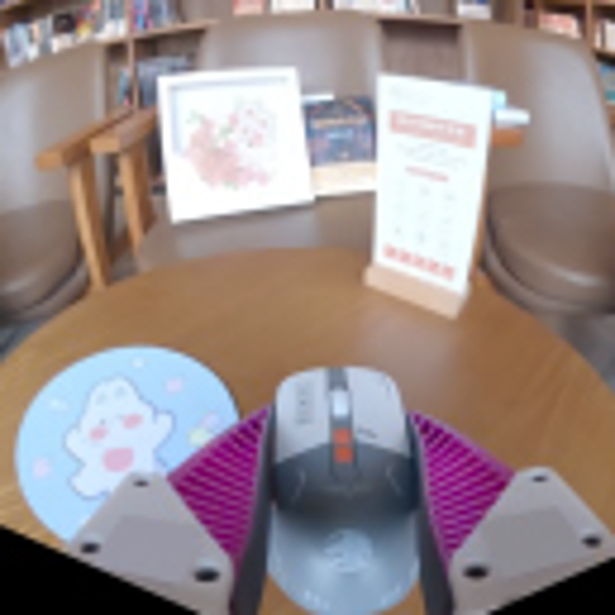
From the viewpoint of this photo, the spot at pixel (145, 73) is 157.0 cm away.
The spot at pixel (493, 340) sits 36.2 cm from the camera.
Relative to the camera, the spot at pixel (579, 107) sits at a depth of 83.2 cm.
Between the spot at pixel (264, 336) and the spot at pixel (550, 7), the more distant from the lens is the spot at pixel (550, 7).
